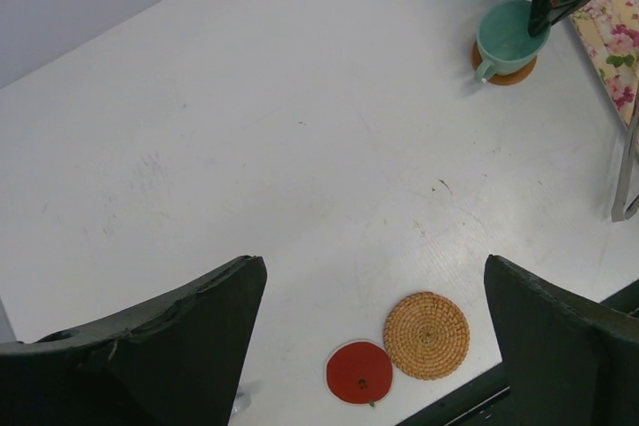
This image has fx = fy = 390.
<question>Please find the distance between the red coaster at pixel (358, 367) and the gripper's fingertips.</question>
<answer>About 38.2 centimeters</answer>
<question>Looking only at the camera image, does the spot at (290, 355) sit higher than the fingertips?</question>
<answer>No</answer>
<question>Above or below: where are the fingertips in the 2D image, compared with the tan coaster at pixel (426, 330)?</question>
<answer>Above</answer>
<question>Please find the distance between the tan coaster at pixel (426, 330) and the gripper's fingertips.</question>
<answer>About 36.6 centimeters</answer>
